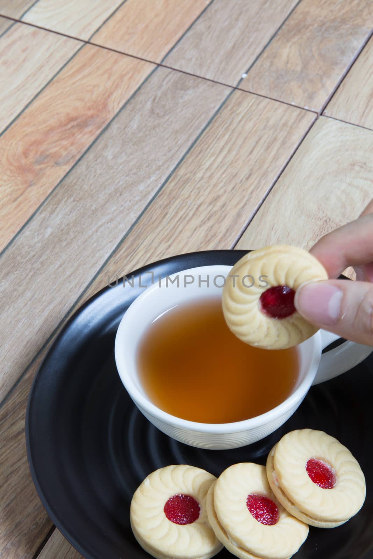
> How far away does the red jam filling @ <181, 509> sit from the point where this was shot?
about 15.8 inches
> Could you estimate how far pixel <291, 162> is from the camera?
about 23.5 inches
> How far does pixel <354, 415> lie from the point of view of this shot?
about 17.1 inches
